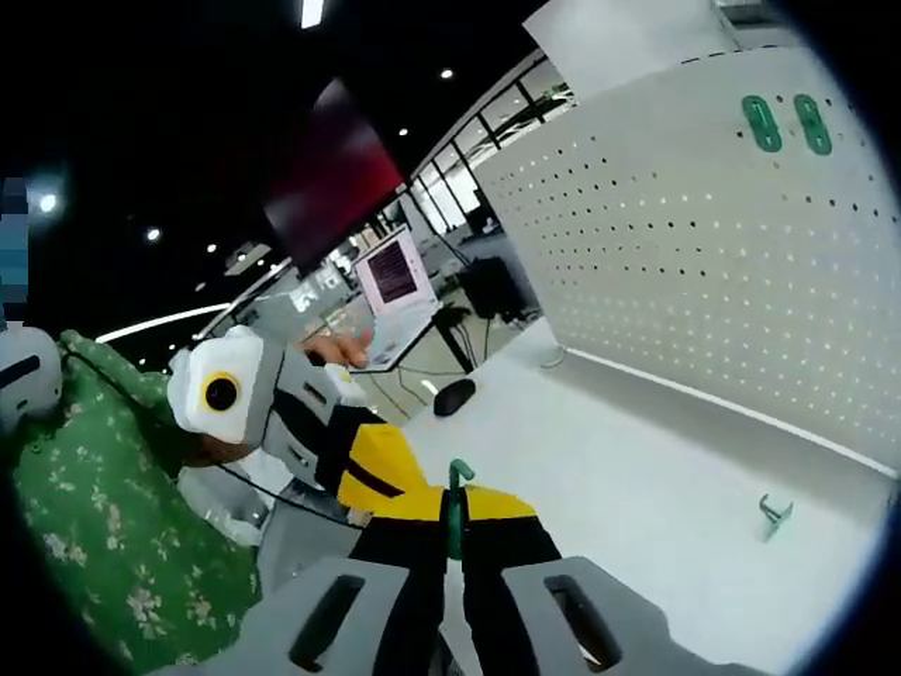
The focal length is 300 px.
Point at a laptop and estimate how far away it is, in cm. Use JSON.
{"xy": [392, 275], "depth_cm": 86.4}
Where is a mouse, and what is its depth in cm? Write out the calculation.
Location: (452, 395)
Edges: (435, 414), (469, 379)
Span in the image = √((469 - 435)² + (414 - 379)²) = 49 px
True span ≈ 9.9 cm
Distance = focal length × true span / span in the image = 300 × 9.9 / 49 = 60.6 cm
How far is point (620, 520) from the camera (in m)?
0.241
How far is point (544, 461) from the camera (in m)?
0.369
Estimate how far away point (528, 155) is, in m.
0.312
